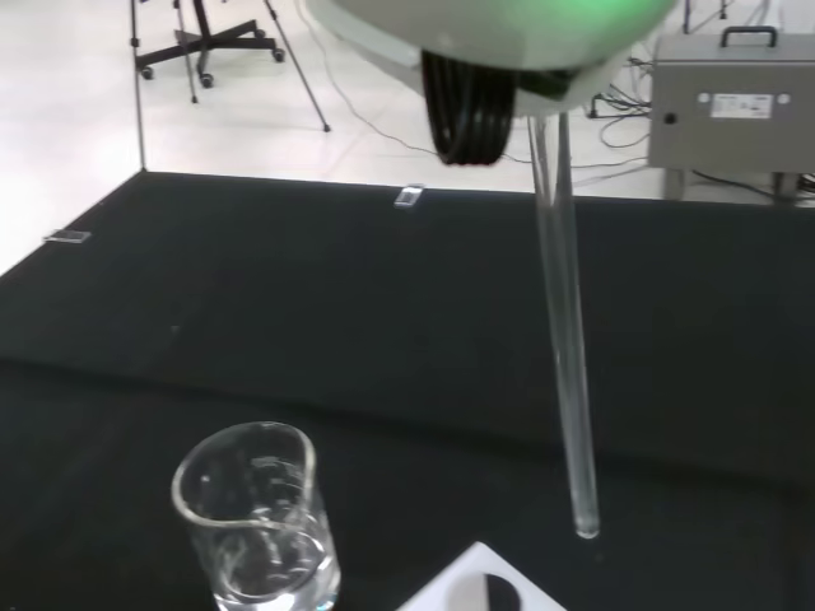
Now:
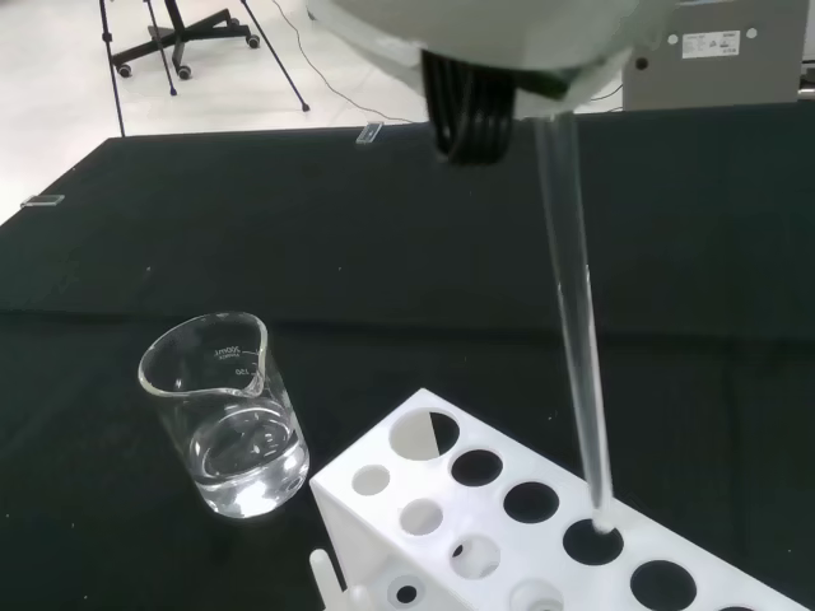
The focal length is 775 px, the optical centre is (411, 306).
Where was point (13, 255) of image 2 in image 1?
[32, 295]
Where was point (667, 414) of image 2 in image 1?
[725, 566]
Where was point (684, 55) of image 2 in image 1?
[714, 114]
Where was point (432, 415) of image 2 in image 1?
[488, 577]
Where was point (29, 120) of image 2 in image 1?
[48, 115]
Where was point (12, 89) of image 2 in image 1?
[32, 82]
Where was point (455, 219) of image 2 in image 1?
[496, 304]
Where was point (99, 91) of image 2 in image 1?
[121, 89]
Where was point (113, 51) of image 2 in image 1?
[139, 53]
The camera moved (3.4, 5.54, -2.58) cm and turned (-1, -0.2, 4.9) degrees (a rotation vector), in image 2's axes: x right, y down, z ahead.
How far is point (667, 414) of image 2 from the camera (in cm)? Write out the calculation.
Same point in image 1: (725, 566)
Lens distortion: small
Without the rotation = (725, 566) rotated by (1, 0.2, -4.9) degrees = (747, 524)
Parallax in y = 524 - 414 = 110 px
Pixels from centre = 524 - 306 = 218 px
Depth = (focal length · move down - pixels from centre · move ahead) / parallax = (775 · 5.54 - 218 · (-2.58)) / 110 = (4293.5 - (-562.44)) / 110 = 4855.94 / 110 = 44.1 cm
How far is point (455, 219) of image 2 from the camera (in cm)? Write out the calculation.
Same point in image 1: (496, 304)
Lens distortion: small
Without the rotation = (496, 304) rotated by (1, 0.2, -4.9) degrees = (498, 283)
Parallax in y = 283 - 219 = 64 px
Pixels from centre = 283 - 306 = -23 px
Depth = (focal length · move down - pixels from centre · move ahead) / parallax = (775 · 5.54 - (-23) · (-2.58)) / 64 = (4293.5 - 59.34) / 64 = 4234.16 / 64 = 66.2 cm
